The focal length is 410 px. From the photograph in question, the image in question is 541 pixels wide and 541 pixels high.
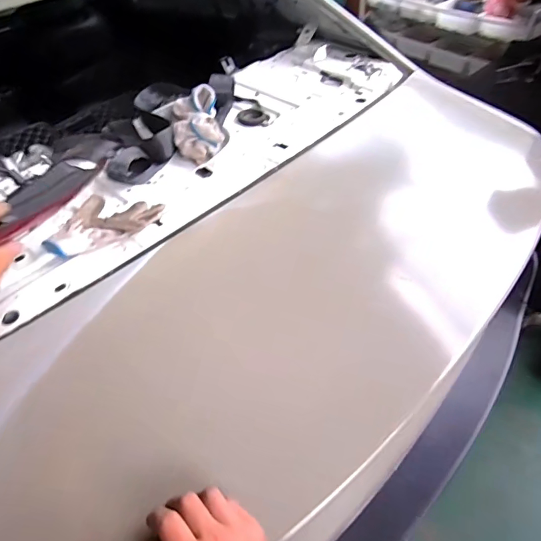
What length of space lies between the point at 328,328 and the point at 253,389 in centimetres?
14.2

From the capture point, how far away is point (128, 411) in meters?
0.565

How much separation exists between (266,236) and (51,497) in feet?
1.461

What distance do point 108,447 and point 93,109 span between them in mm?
1822

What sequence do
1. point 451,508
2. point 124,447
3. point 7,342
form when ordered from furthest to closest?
point 451,508
point 124,447
point 7,342

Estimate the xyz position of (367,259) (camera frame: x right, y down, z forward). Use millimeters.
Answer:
(139, -15, 591)

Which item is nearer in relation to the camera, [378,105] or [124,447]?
[124,447]

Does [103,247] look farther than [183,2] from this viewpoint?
No

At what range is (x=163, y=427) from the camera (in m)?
0.576

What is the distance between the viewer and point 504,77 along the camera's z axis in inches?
78.33

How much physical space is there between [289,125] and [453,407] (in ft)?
2.224

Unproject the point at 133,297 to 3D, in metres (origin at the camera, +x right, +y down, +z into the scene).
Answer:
(-0.194, 0.039, 0.575)

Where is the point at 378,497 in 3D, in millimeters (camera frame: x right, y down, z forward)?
(193, 405, 721)

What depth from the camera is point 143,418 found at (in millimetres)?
571

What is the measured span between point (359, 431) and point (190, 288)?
305 mm

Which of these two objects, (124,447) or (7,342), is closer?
(7,342)

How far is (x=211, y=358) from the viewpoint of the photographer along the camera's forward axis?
60.3 centimetres

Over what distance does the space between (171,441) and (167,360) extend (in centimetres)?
11.3

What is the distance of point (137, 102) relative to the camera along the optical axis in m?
0.921

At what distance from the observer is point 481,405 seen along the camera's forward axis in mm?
853

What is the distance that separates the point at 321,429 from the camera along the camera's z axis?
547 mm

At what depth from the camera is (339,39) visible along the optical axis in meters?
1.143

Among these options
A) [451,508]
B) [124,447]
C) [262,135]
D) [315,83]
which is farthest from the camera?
[451,508]
